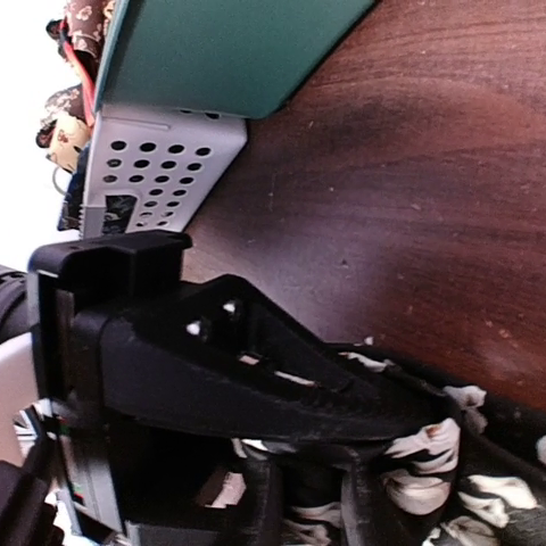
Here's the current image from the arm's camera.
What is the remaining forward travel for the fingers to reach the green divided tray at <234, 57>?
~8.8 cm

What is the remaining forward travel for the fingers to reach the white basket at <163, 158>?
~13.7 cm

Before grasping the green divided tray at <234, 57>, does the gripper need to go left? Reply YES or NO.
YES

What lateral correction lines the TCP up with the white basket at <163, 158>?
7.9 cm to the left

